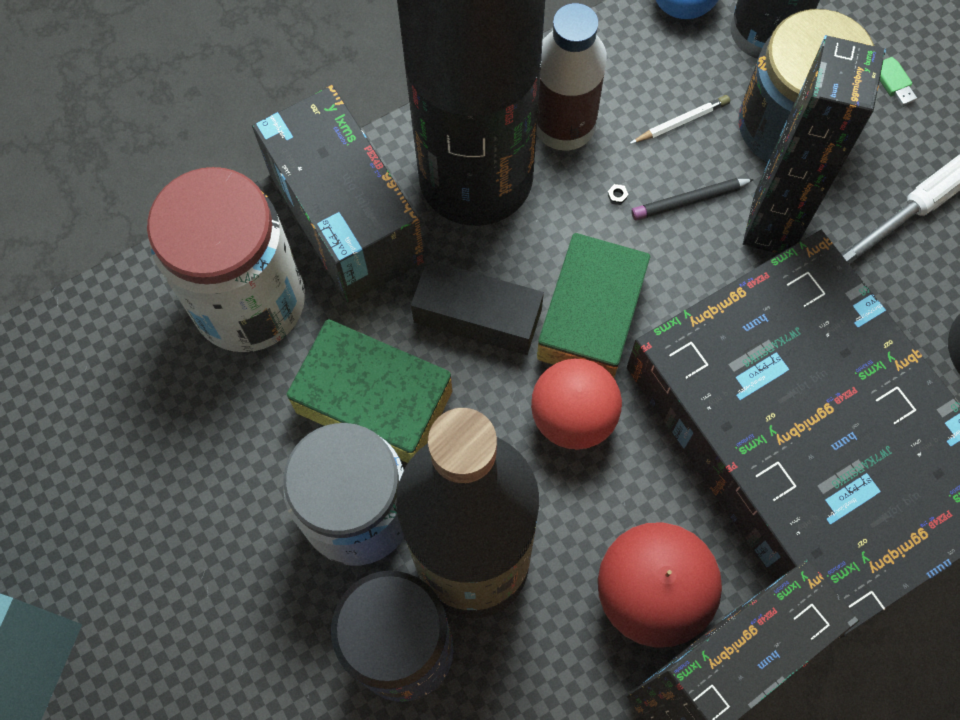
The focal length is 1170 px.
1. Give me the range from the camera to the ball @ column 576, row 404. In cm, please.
76.7
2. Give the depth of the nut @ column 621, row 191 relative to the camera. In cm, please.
88.4
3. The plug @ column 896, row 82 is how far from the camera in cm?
90.8
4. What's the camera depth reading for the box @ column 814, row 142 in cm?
72.4
